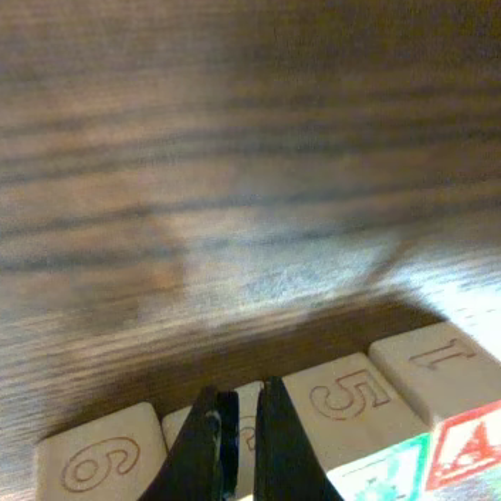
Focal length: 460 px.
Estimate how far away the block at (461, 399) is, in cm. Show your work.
Actual span ~ 4.2 cm
Endpoints: (430, 327), (490, 468)
Apparent span = sqrt((490 - 430)**2 + (468 - 327)**2) = 153 px
Distance = focal length * actual span / apparent span = 460 * 4.2 / 153 = 12.6 cm
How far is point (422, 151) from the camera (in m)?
0.110
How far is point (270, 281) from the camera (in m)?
0.114
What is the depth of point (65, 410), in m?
0.112
